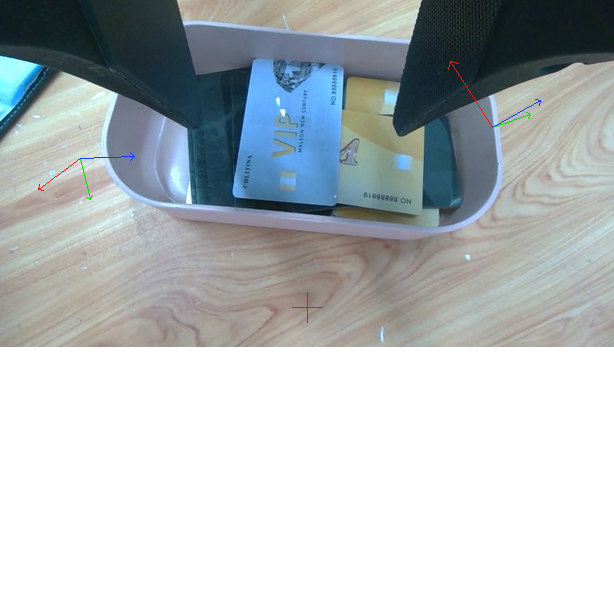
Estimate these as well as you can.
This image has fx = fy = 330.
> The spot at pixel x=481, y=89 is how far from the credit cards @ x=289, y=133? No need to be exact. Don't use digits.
one hundred four millimetres
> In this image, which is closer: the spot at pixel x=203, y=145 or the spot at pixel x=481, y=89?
the spot at pixel x=481, y=89
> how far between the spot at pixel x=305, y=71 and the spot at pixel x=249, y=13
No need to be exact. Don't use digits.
seventy-seven millimetres
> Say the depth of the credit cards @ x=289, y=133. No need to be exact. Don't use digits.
one hundred seventy-nine millimetres
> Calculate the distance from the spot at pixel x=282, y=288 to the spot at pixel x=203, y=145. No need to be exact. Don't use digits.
eighty-seven millimetres
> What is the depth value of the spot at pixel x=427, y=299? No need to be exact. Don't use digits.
one hundred seventy-eight millimetres
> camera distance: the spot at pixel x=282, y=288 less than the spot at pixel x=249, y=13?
yes
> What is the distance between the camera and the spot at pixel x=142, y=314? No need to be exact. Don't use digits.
one hundred sixty-seven millimetres
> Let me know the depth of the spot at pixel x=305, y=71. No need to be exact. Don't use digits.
one hundred ninety millimetres
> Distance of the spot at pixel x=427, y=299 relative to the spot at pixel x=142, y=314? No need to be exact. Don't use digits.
one hundred fifty millimetres
